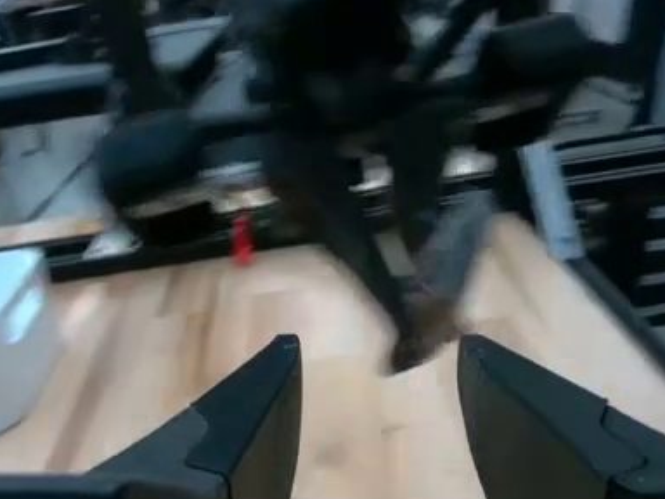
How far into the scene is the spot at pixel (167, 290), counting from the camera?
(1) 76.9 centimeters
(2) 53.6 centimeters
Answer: 2
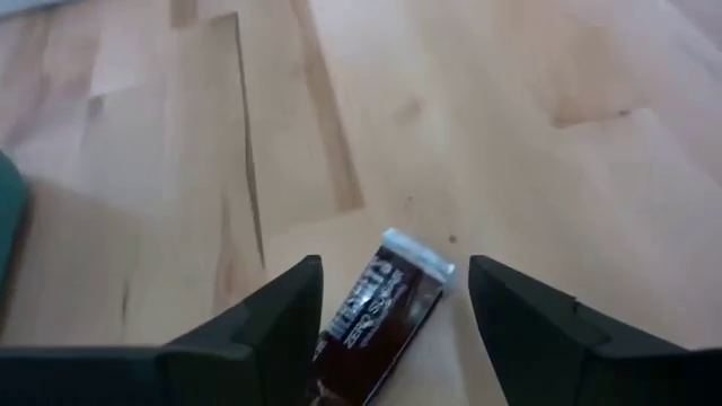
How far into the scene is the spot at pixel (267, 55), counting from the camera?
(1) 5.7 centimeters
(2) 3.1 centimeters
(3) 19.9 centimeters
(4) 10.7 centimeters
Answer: 3
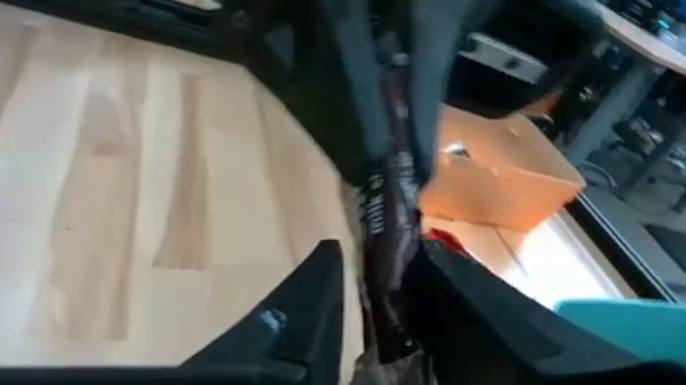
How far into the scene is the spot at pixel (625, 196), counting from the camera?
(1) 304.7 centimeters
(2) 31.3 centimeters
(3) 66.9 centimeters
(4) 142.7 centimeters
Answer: 1
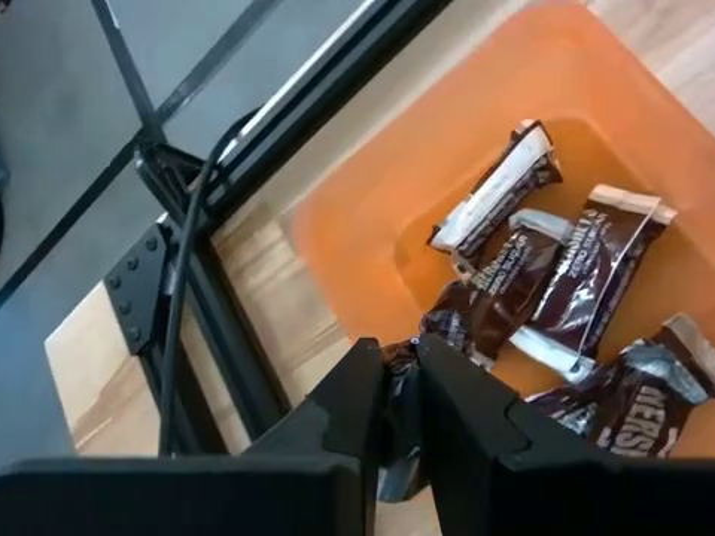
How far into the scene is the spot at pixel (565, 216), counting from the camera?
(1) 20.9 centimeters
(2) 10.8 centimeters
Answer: 1
